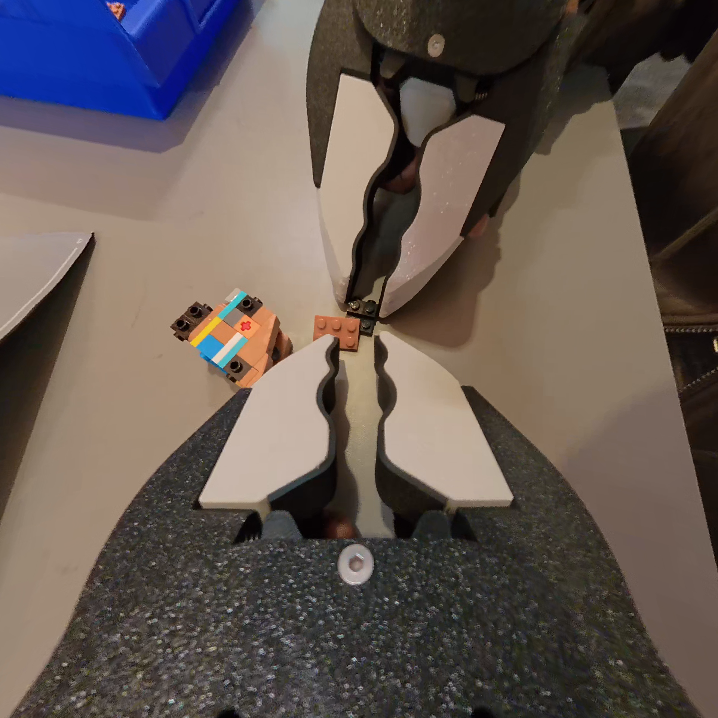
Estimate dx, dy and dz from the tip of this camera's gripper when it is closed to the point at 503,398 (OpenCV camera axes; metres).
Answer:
(0.074, 0.030, 0.009)

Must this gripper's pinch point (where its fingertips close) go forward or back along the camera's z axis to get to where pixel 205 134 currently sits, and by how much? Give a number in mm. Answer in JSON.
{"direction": "forward", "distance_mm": 74}

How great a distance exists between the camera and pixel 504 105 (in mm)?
110

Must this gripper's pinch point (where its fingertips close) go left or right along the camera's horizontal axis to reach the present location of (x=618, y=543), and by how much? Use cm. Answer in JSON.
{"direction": "right", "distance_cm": 11.4}

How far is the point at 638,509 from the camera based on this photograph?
13.6 cm

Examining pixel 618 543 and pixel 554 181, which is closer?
pixel 618 543

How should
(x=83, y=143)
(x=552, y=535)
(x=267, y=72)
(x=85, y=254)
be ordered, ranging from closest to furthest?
(x=552, y=535) → (x=85, y=254) → (x=83, y=143) → (x=267, y=72)

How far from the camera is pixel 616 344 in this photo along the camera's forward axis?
0.533ft

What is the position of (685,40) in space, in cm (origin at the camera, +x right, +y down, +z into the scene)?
(21.8, -21.2, 20.1)

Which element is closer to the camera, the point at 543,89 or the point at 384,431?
the point at 384,431

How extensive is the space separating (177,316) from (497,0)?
18.8cm

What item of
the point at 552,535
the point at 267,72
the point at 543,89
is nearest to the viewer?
the point at 552,535

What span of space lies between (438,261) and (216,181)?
16.6 cm

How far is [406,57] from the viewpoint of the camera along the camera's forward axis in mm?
110

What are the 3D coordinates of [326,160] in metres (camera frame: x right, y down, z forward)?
(-0.014, -0.086, 0.130)

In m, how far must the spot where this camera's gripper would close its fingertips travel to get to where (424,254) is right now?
0.049

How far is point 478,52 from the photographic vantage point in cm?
10.3

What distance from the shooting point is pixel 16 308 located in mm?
150

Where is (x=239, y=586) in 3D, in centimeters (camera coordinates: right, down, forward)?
(-1.9, 3.6, 4.7)

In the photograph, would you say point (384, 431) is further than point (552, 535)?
Yes

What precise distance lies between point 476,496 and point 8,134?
37.4cm

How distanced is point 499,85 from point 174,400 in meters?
0.193

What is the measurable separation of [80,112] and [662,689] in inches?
15.25

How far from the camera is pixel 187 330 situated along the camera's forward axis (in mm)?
133

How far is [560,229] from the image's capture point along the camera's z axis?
18.8 centimetres

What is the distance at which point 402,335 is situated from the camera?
166 mm

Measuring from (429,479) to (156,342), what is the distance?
0.538 feet
